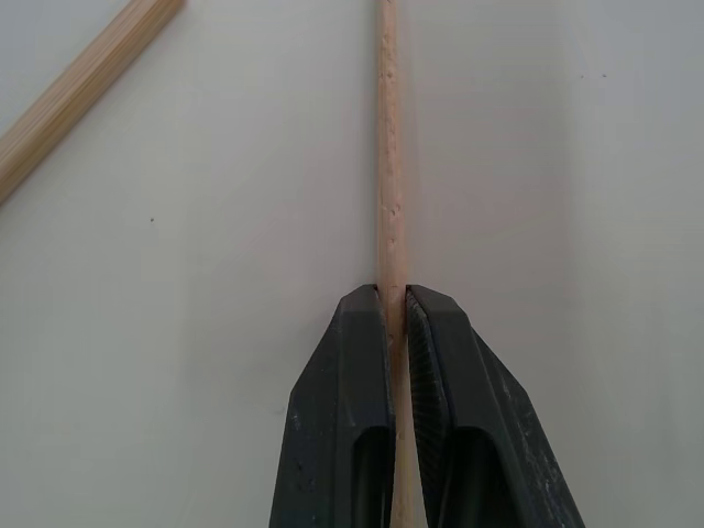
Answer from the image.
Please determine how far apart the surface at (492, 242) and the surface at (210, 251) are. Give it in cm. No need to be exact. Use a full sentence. In the real scene, the surface at (492, 242) and the surface at (210, 251) are separated by 7 centimeters, point to point.
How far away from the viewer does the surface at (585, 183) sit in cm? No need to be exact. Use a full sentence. The distance between the lens and the surface at (585, 183) is 11 centimeters.
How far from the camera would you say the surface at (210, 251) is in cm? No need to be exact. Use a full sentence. The range from the camera to the surface at (210, 251) is 10 centimeters.
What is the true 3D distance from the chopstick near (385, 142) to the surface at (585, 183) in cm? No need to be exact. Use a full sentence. The Euclidean distance from the chopstick near (385, 142) to the surface at (585, 183) measures 5 centimeters.
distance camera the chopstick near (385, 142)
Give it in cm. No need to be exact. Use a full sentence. The camera sees the chopstick near (385, 142) at a depth of 10 centimeters.
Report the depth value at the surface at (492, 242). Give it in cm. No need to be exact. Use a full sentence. The surface at (492, 242) appears at a camera distance of 11 centimeters.
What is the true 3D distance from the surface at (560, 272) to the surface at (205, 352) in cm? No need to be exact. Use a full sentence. As the crow flies, the surface at (560, 272) to the surface at (205, 352) is 9 centimeters.
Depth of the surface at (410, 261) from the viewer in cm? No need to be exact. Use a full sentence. The distance between the lens and the surface at (410, 261) is 10 centimeters.
